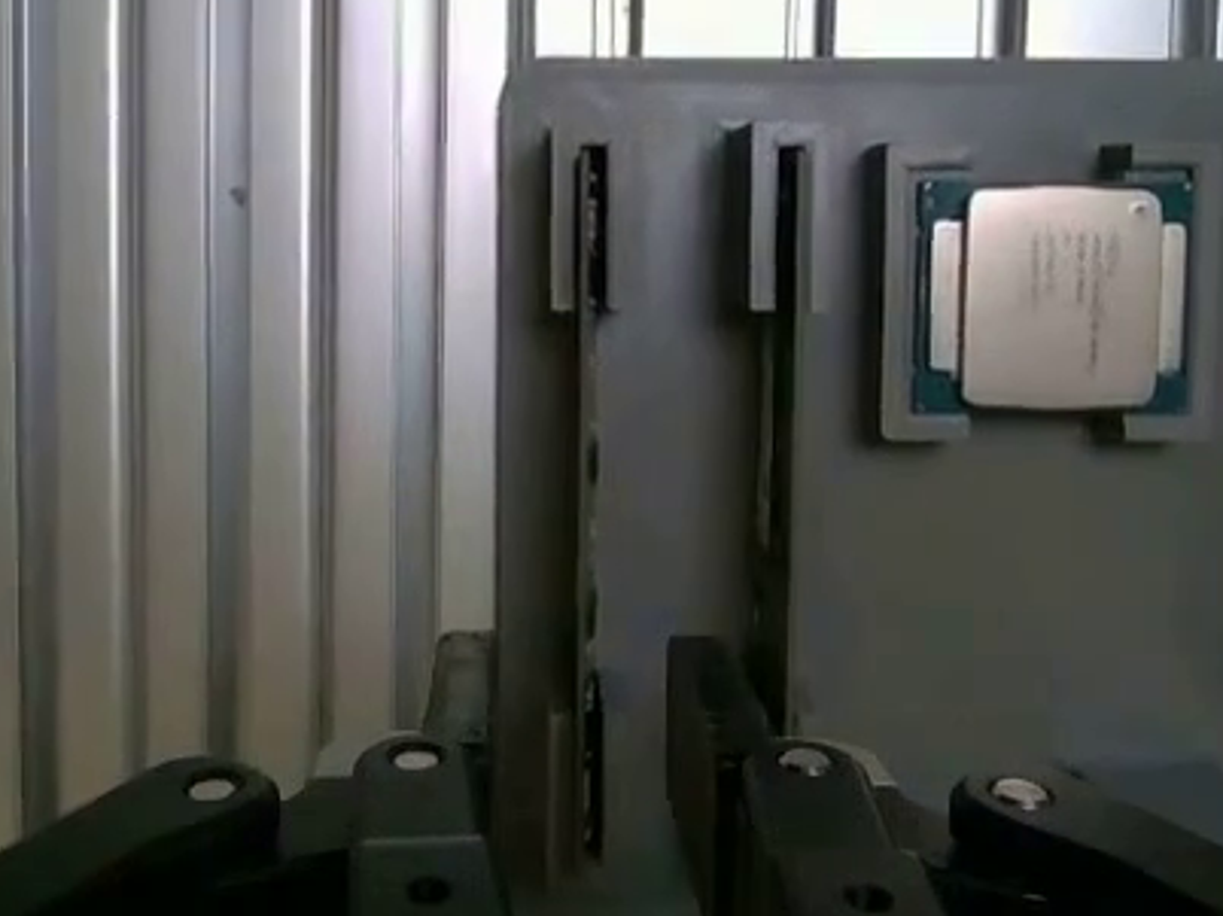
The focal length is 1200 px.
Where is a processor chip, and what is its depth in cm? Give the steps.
Location: (1066, 290)
Opposite edges: (1064, 187), (1064, 409)
Apparent size = 409 - 187 = 222 px
Real size ≈ 4.2 cm
Distance from the camera = focal length × real size / apparent size = 1200 × 4.2 / 222 = 22.7 cm
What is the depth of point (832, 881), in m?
0.085
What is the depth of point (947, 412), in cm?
23.2
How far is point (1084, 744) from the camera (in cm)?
24.5
